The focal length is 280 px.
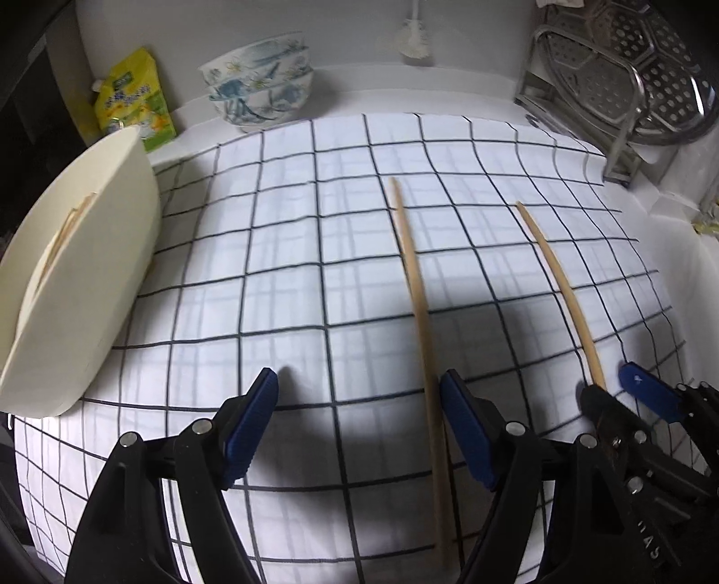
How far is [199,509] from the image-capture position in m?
0.041

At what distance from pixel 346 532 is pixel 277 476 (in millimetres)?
41

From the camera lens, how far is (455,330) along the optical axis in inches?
5.28

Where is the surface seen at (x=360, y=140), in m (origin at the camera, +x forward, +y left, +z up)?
(0.207, -0.001, 0.138)

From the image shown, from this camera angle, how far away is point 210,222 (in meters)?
0.178

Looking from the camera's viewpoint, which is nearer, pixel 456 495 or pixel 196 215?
pixel 456 495

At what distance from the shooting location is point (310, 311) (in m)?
0.141

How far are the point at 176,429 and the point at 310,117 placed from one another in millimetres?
321

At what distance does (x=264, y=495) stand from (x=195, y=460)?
0.201 ft

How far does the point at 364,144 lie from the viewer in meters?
0.207

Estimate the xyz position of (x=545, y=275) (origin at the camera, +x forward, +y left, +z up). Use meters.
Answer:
(0.149, -0.121, 0.017)

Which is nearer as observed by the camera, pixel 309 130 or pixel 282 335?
pixel 282 335

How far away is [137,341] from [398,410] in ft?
0.539

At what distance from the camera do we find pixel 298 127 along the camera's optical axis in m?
0.207

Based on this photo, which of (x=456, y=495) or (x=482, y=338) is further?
(x=482, y=338)

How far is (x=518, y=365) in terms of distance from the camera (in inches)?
4.87

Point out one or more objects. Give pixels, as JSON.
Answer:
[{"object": "cream tray", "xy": [90, 279]}]

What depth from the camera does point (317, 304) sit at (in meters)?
0.144
